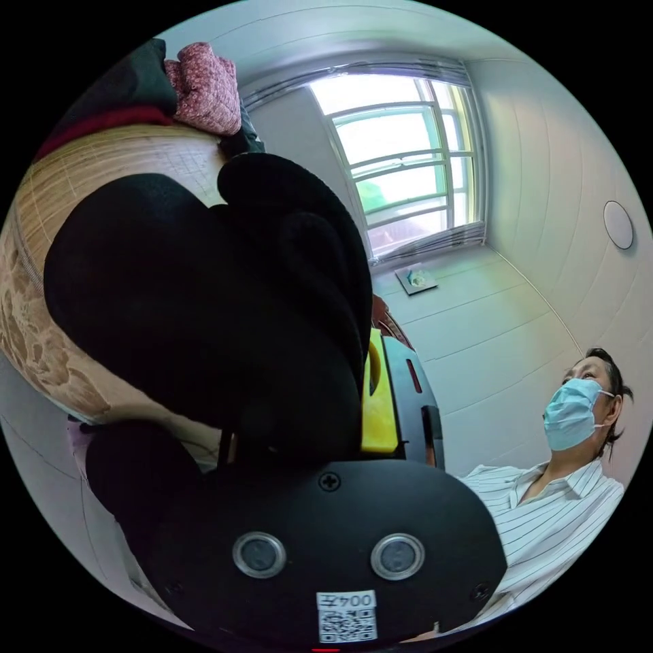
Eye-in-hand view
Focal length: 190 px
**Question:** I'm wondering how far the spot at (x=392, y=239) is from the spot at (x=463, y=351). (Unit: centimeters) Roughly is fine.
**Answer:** 361 cm

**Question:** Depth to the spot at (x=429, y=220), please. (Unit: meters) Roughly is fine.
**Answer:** 4.52 m

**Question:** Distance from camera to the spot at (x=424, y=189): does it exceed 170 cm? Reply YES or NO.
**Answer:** YES

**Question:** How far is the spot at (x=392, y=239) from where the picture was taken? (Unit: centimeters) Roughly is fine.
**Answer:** 495 cm

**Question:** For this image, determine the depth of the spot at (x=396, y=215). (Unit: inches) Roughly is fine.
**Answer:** 174 in

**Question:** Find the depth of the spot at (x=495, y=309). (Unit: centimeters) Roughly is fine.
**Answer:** 352 cm

